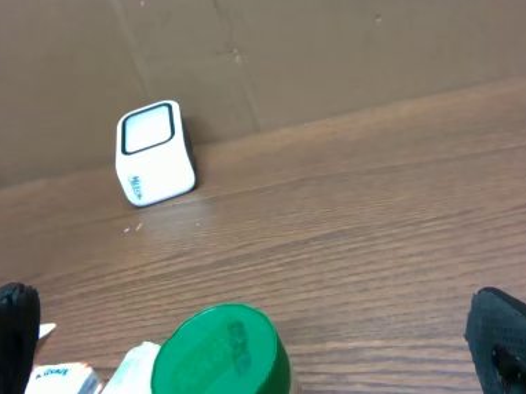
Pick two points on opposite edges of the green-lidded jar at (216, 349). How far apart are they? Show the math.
True span: about 6.5 cm
Edge pixels: (161, 349), (284, 349)
Span in the image = 284 - 161 = 123 px
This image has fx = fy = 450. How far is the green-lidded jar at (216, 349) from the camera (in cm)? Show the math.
Distance = focal length * true span / span in the image = 450 * 6.5 / 123 = 23.8 cm
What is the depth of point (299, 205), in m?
0.461
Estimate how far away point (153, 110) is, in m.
0.602
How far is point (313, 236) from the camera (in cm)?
41.2
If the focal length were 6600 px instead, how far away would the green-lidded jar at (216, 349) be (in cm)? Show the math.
Distance = focal length * true span / span in the image = 6600 * 6.5 / 123 = 348.8 cm
